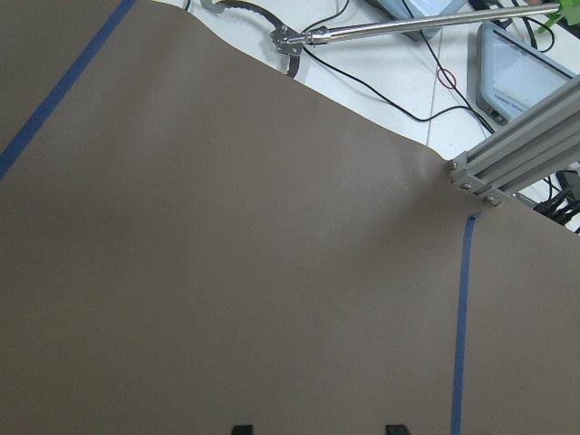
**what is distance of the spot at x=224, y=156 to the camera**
0.366 m

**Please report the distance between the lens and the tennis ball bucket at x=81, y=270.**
tennis ball bucket not found

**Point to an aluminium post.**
x=507, y=153

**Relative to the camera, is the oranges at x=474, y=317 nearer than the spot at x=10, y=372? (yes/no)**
not in view

